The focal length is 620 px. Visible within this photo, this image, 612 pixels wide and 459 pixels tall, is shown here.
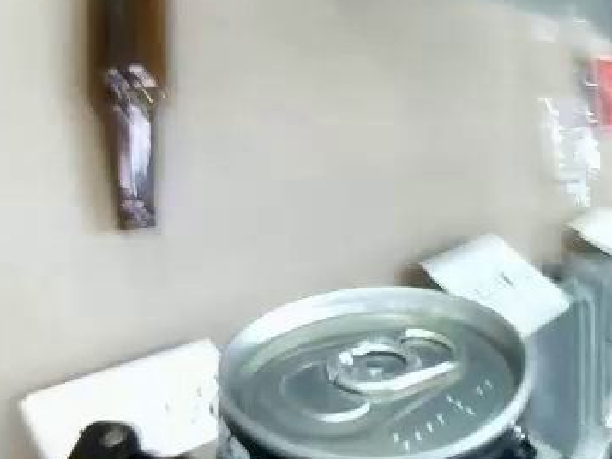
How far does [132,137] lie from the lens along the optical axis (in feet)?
1.165

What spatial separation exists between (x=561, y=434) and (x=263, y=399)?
0.671 meters

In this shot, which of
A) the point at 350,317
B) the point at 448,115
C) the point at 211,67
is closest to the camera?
the point at 350,317

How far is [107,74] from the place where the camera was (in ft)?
1.128

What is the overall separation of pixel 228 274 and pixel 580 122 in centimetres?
62.0

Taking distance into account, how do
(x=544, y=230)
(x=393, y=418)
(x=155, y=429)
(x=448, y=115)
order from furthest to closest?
(x=544, y=230) > (x=448, y=115) > (x=155, y=429) > (x=393, y=418)

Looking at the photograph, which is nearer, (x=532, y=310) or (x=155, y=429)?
(x=155, y=429)

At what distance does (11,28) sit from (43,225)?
120 mm

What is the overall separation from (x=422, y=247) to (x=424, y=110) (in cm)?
13.2

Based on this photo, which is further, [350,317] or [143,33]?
[143,33]

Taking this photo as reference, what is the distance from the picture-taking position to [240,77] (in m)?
0.443

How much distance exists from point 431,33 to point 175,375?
1.361ft

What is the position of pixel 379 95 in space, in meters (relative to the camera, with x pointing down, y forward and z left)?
(-0.120, 0.541, -0.065)

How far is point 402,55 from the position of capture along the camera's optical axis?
56.2 centimetres

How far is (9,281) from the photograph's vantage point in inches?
13.10

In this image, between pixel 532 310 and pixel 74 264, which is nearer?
pixel 74 264

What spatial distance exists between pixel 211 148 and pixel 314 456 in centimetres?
35.5

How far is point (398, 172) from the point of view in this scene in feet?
1.832

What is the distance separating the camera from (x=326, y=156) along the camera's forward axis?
0.499 meters

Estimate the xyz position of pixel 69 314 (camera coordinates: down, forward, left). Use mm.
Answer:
(51, 358, 144)

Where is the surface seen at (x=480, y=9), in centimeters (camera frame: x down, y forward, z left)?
(-25.1, 65.5, -19.5)

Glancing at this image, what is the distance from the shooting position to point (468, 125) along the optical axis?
2.082ft

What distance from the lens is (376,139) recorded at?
53.7 cm
